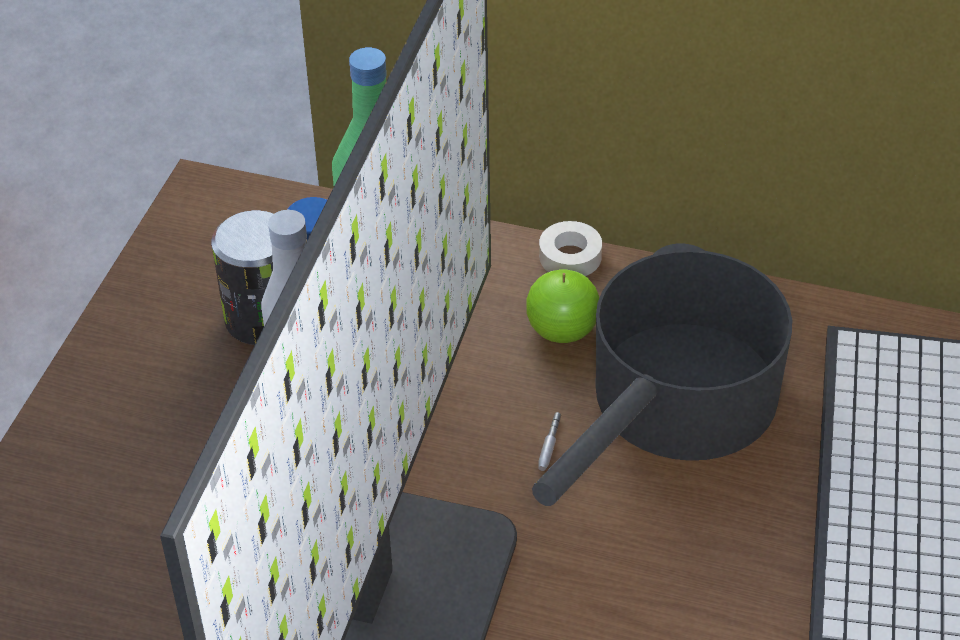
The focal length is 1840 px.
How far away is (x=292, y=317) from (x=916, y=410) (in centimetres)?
73.4

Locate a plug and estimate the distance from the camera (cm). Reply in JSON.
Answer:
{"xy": [549, 444], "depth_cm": 161.1}

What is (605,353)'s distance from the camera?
1.583 meters

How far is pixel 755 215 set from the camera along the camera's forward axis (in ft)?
7.215

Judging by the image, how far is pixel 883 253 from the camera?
2181mm

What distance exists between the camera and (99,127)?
3372mm

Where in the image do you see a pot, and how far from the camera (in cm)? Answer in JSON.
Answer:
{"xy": [685, 345], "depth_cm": 169.9}

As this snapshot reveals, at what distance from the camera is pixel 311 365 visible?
114.5 centimetres

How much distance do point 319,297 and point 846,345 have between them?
2.295 feet

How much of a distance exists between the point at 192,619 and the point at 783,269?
1361 millimetres

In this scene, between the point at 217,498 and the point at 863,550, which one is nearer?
the point at 217,498

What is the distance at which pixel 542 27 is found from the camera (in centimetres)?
209.6

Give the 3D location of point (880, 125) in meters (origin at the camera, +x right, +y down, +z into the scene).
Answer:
(0.447, -0.217, 2.051)

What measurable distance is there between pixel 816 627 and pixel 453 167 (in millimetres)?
467

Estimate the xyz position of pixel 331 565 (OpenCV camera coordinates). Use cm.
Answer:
(-10.4, 17.1, 128.3)

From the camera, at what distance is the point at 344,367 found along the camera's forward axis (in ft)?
4.004

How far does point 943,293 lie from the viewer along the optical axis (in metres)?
2.197

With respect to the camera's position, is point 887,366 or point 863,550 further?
point 887,366

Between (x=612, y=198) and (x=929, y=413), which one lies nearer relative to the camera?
(x=929, y=413)
